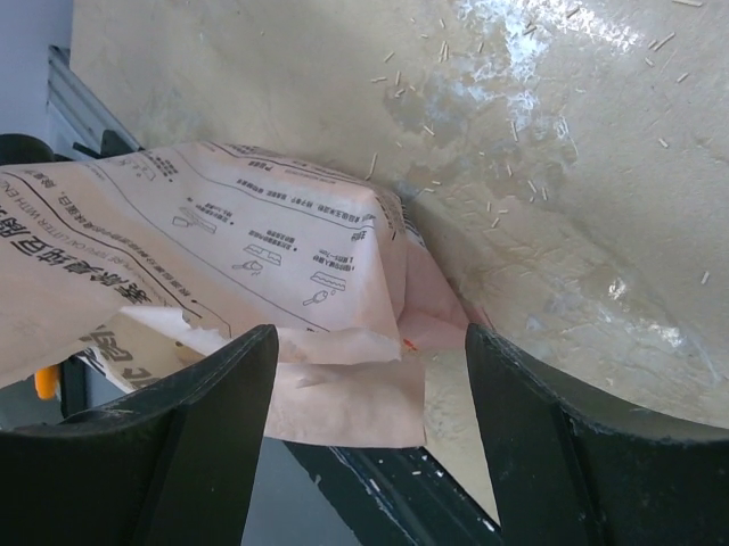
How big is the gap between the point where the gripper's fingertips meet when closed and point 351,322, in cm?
4.2

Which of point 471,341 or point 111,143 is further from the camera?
point 111,143

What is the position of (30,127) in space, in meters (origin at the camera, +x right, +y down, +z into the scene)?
(-0.497, -0.220, 0.640)

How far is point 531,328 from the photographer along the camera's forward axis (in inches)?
9.69

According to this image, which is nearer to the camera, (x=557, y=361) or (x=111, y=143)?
(x=557, y=361)

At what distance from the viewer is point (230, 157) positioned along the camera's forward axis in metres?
0.262

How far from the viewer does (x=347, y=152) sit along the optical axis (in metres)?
0.308

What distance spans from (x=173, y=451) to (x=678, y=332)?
0.705ft

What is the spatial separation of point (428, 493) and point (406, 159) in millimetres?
224

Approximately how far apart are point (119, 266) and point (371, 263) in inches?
4.18

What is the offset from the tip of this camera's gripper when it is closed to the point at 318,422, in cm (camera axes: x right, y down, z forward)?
(-1.9, 3.6, 2.0)

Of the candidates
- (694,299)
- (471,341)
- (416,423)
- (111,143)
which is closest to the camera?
(471,341)

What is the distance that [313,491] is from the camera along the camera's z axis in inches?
14.99

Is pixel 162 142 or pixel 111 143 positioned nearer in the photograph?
pixel 162 142

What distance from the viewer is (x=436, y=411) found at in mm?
297

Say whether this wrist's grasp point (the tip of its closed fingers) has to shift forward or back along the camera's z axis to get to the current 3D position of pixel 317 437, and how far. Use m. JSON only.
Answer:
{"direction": "forward", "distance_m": 0.022}

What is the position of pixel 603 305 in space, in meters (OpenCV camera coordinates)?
(0.114, 0.013, 0.221)

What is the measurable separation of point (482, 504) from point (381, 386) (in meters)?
0.173

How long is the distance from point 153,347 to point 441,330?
144 millimetres

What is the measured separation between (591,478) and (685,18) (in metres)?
0.207

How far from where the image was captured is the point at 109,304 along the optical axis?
16.6 centimetres

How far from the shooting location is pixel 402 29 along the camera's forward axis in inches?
10.49

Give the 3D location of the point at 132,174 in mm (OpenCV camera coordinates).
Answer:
(-128, -56, 235)

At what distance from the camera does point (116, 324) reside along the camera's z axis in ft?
0.563

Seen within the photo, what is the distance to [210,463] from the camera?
9.2 cm

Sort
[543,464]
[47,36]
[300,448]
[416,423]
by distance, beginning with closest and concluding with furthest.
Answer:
[543,464], [416,423], [300,448], [47,36]

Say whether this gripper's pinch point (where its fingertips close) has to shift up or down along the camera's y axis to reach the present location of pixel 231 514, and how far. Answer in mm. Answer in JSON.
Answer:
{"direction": "down", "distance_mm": 37}
